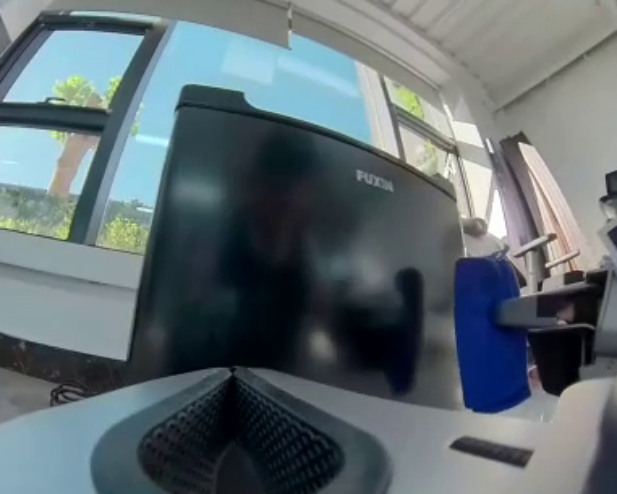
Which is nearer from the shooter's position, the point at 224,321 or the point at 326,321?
the point at 224,321

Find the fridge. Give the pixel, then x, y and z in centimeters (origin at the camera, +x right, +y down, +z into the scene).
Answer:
(300, 276), at (-0.6, 2.4, 20.1)

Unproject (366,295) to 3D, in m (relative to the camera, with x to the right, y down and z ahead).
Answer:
(0.049, 0.040, 0.208)

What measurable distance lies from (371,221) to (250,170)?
0.13m

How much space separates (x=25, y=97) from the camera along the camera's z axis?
2.007 ft

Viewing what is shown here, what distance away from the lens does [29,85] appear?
62.8cm

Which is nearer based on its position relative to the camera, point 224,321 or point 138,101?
point 224,321

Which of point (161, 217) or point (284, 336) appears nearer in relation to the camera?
point (161, 217)

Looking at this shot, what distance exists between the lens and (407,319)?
0.23 meters

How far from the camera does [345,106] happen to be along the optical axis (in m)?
2.00

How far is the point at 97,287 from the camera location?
1.567 ft

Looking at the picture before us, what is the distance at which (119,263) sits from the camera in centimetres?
51.0

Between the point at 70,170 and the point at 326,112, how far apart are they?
70.67 inches

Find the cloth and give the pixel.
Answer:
(489, 334)

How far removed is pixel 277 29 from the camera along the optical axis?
1431 mm

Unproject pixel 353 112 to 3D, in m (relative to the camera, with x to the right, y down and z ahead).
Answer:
(0.435, -1.139, 2.032)

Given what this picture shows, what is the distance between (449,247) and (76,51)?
6.504ft

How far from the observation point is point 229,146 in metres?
0.20

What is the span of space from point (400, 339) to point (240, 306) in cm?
14.5
